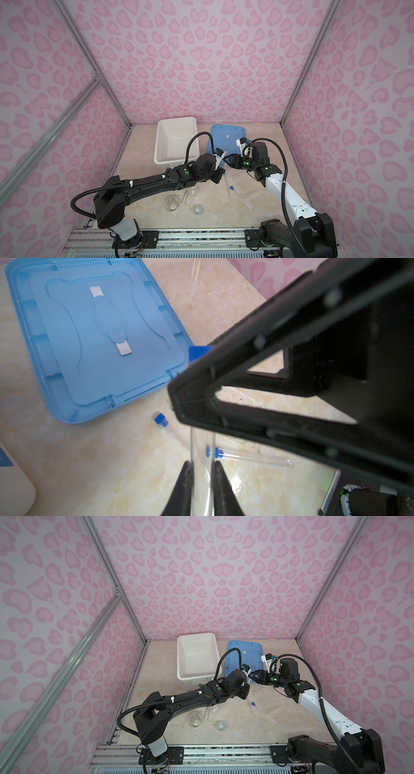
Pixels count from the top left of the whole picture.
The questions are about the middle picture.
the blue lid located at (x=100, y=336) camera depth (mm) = 266
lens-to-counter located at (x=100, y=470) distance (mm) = 203
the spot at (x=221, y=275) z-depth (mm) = 436
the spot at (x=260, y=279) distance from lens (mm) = 485
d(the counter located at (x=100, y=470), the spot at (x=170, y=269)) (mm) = 450
